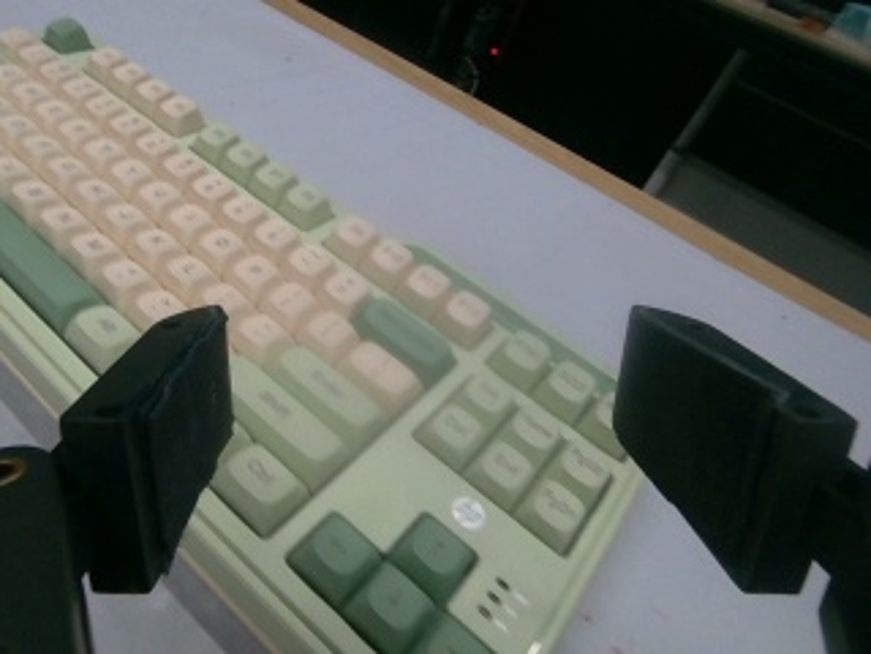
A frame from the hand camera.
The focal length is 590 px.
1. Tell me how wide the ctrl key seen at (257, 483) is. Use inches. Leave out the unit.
0.9
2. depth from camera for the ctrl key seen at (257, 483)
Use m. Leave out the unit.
0.161
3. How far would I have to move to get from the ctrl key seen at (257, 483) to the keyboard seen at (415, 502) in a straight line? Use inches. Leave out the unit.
1.8
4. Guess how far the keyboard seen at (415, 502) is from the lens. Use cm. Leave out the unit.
17.5
